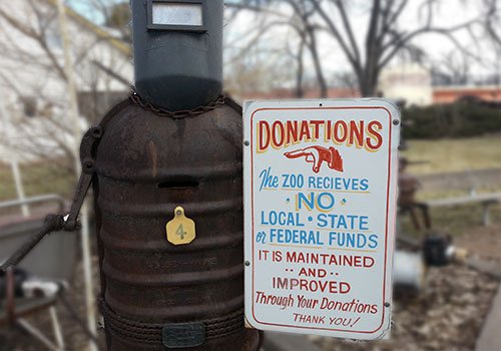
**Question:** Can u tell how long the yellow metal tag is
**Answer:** around 7 centimeters

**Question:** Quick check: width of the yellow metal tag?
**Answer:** Approximately 5 centimeters.

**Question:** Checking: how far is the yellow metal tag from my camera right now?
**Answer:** 145 centimeters or so.

